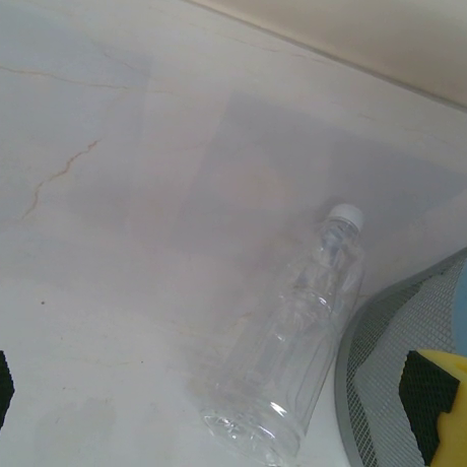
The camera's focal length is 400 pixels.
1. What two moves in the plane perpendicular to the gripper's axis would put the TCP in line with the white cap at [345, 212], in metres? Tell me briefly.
Shift 0.122 metres to the right and 0.065 metres down.
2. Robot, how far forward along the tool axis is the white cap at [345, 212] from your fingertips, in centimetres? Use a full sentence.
Moving straight along its axis, the tool tip reaches the level of the white cap at [345, 212] after 23.6 centimetres.
